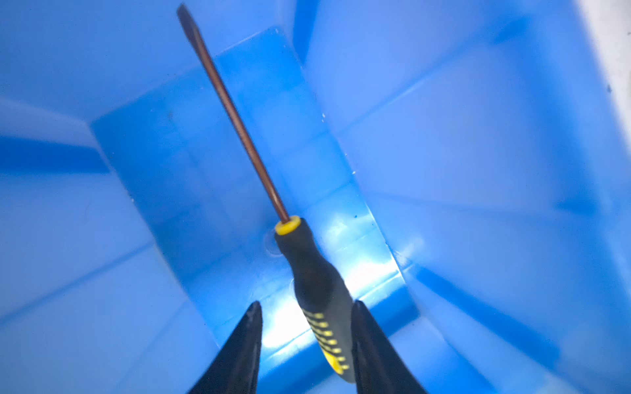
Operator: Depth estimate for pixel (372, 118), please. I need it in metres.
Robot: about 0.096 m
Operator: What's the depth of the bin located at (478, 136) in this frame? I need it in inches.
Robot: about 2.4 in
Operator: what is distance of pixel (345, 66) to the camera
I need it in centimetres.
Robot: about 9.3 cm
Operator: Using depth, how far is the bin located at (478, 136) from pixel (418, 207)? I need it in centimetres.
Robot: about 4.5 cm
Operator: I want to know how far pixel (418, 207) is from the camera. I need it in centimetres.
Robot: about 10.0 cm
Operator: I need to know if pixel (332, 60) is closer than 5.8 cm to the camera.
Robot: no
